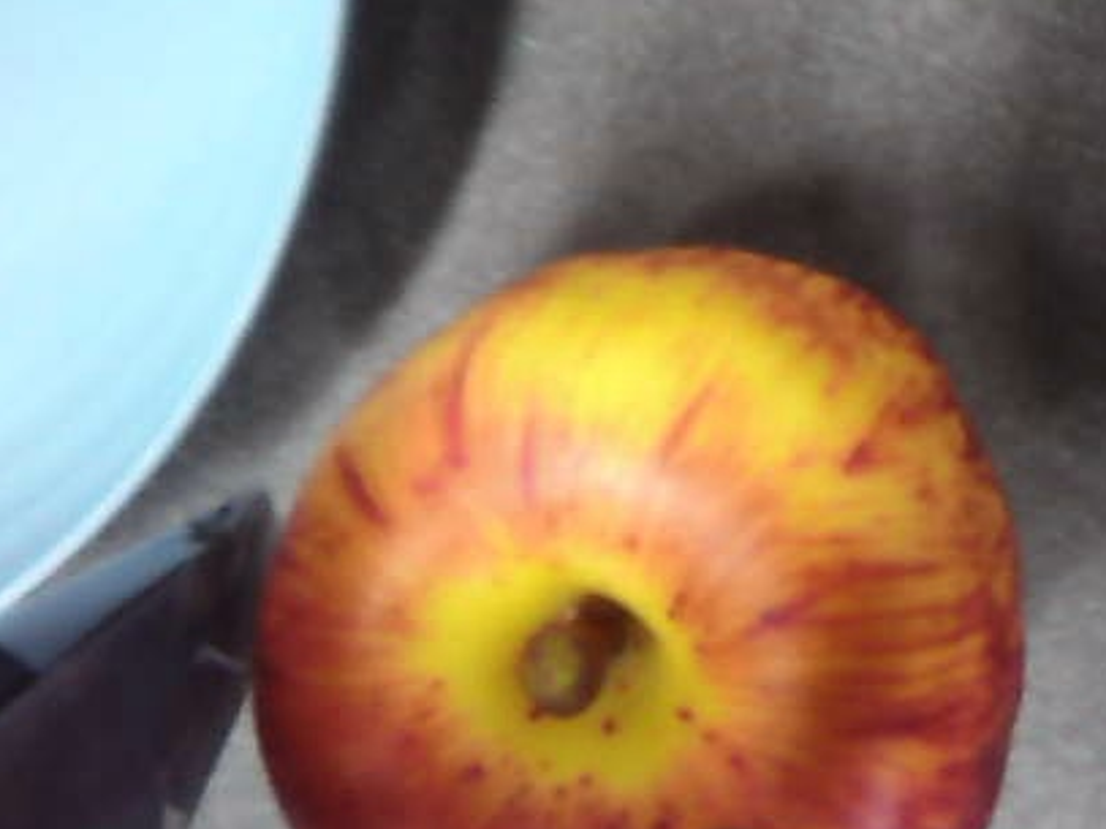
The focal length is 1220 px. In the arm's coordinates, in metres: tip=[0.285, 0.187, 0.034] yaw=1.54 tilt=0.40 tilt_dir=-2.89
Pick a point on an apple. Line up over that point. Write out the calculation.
Apple: pixel (648, 593)
Spot straight below the gripper: (708, 526)
Gap right in the picture ≈ -0.001 m
Gap up in the picture ≈ 0.001 m
Picture right, in the arm's axes = (cos(yaw), sin(yaw)) = (cos(1.54), sin(1.54)) = (0.031, 1.000)
Picture up, in the arm's axes = (-sin(yaw), cos(yaw)) = (-1.000, 0.031)
Move = gap right * picture right + gap up * picture up = -0.001 * (0.031, 1.000) + 0.001 * (-1.000, 0.031) = (-0.001, -0.001) m
New position = tip + move = (0.285, 0.187) + (-0.001, -0.001) = (0.284, 0.186) m
Distance to move = sqrt((-0.001)^2 + (-0.001)^2) = 0.001 m
Lined up before the move (within 0.02 m)? 0.001 < 0.02, so yes
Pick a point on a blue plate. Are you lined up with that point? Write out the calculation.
Blue plate: pixel (36, 104)
Spot straight below the gripper: (708, 526)
Gap right in the picture ≈ -0.095 m
Gap up in the picture ≈ 0.050 m
Picture right, in the arm's axes = (cos(yaw), sin(yaw)) = (cos(1.54), sin(1.54)) = (0.031, 1.000)
Picture up, in the arm's axes = (-sin(yaw), cos(yaw)) = (-1.000, 0.031)
Move = gap right * picture right + gap up * picture up = -0.095 * (0.031, 1.000) + 0.050 * (-1.000, 0.031) = (-0.053, -0.093) m
New position = tip + move = (0.285, 0.187) + (-0.053, -0.093) = (0.232, 0.094) m
Distance to move = sqrt((-0.053)^2 + (-0.093)^2) = 0.107 m
Lined up (within 0.02 m)? 0.107 >= 0.02, so no
